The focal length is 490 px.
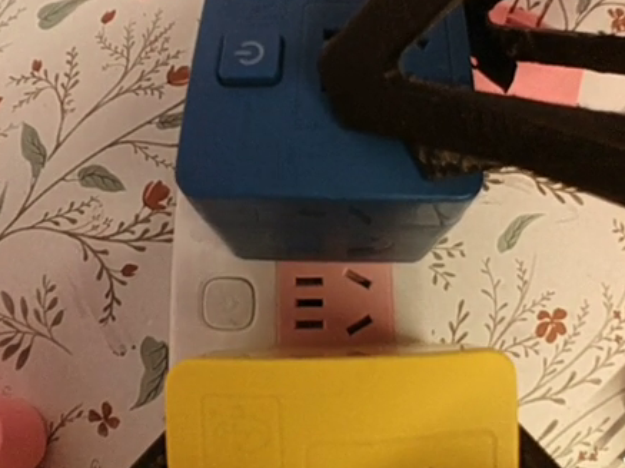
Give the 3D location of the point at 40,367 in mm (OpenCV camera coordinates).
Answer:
(-107, 53, 168)

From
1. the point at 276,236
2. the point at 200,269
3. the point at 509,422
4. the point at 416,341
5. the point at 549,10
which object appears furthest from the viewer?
the point at 549,10

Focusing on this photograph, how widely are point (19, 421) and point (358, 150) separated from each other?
0.498 feet

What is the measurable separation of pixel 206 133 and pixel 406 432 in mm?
63

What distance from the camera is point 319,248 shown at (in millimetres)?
120

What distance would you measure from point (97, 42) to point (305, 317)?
16.1 centimetres

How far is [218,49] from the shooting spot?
92 millimetres

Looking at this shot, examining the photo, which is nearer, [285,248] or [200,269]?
[285,248]

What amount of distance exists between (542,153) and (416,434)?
0.05 m

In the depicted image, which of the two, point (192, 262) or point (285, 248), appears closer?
point (285, 248)

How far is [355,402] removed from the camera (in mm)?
74

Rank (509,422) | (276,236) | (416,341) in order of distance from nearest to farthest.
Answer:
1. (509,422)
2. (276,236)
3. (416,341)

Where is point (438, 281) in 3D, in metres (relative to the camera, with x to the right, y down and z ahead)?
(0.046, 0.017, 0.173)

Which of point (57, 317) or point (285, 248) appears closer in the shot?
point (285, 248)

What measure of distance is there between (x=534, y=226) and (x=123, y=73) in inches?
7.22

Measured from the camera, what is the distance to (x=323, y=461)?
0.07 meters

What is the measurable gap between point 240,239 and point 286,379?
0.152 feet

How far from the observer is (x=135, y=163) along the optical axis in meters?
0.19

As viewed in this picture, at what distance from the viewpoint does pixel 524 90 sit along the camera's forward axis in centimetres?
17.4

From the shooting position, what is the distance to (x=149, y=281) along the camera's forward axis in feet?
0.57

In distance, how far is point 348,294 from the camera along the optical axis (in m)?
0.14

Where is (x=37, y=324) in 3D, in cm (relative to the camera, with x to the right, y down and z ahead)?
(-10.9, 3.7, 17.2)

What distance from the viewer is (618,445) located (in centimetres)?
15.6
